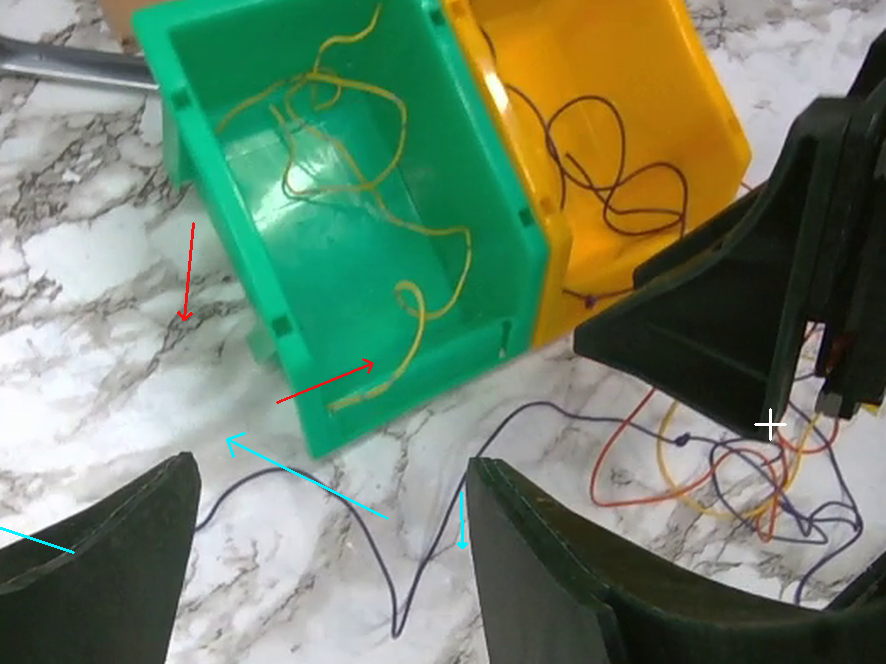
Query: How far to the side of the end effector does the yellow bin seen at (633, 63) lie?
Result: Seen from the wrist camera, the yellow bin seen at (633, 63) is offset from the fingertips by 15 cm right.
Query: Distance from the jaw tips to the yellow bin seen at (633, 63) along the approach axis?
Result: Looking down the gripper's axis, the fingertips are behind the yellow bin seen at (633, 63) by 28 cm.
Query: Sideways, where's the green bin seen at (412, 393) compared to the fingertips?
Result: The left/right gap between the gripper fingers and the green bin seen at (412, 393) measures 3 cm right.
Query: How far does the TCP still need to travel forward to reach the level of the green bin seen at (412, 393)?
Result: The forward distance from the fingertips along the gripper's axis to the green bin seen at (412, 393) is 11 cm.
